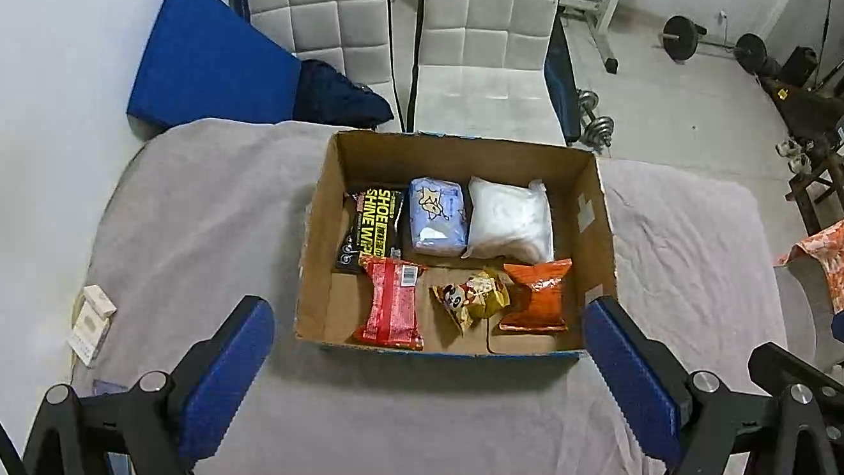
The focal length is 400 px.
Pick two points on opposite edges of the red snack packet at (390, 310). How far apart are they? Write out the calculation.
Physical span ~ 10.9 cm
Endpoints: (387, 346), (396, 258)
Apparent span = sqrt((396 - 387)**2 + (346 - 258)**2) = 88 px
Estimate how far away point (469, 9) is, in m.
1.049
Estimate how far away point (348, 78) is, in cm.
110.9
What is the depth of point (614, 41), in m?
2.097
